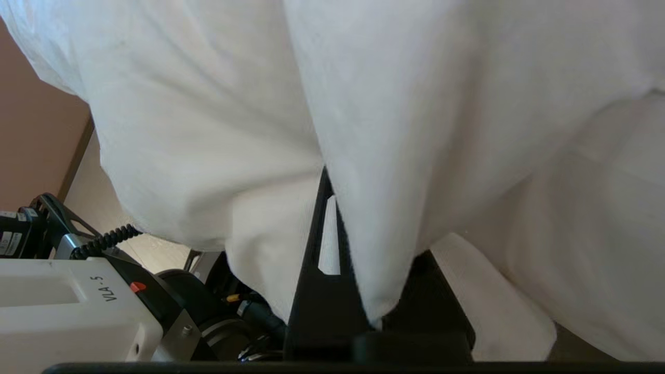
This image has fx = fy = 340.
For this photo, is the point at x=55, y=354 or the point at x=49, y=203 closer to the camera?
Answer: point at x=55, y=354
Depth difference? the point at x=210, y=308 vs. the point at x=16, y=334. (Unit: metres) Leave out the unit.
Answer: 0.198
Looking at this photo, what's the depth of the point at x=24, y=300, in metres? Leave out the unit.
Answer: 0.334
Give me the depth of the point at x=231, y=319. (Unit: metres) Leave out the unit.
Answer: 0.472
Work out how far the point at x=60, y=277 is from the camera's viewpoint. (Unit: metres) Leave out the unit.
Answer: 0.382
